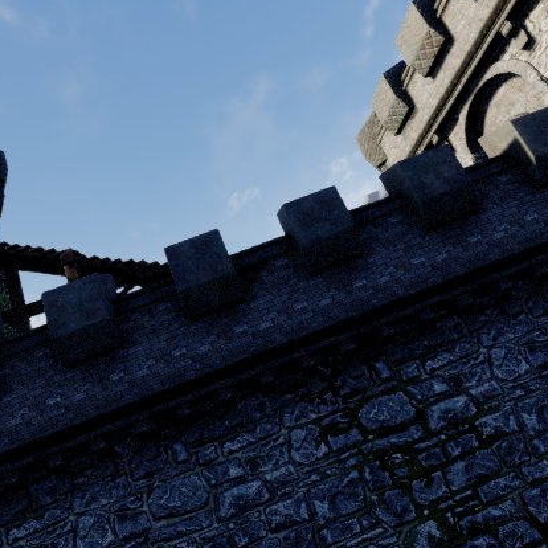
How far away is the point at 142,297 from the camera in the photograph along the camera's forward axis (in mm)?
10166

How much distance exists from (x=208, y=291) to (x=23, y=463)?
552 cm

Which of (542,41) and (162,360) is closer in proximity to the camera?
(162,360)

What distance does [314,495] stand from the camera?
8.64 meters

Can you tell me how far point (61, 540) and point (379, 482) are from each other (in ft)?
22.9

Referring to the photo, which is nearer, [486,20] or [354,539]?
[354,539]

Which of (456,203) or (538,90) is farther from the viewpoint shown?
(538,90)

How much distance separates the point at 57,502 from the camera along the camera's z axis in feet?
28.7

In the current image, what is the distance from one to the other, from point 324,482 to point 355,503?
0.76 m

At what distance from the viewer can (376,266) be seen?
10207 millimetres

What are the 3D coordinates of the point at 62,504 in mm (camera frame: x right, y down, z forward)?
(-4667, 5118, 8715)

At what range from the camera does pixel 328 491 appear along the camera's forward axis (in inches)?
341

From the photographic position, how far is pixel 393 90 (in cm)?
1662

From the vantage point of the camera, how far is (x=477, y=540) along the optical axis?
26.9 ft

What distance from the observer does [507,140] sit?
1132cm

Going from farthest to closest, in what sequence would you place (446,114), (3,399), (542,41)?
(446,114)
(542,41)
(3,399)

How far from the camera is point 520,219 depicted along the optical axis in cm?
1057

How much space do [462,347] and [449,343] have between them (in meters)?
0.31

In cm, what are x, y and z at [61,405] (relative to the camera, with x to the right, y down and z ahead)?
(-477, 298, 912)

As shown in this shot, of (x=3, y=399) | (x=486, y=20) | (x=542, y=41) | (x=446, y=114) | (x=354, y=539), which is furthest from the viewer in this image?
(x=446, y=114)

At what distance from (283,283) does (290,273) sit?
1.03ft

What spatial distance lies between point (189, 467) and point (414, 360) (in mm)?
5703

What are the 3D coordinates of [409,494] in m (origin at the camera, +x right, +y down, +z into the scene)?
(2.91, 4.74, 8.59)
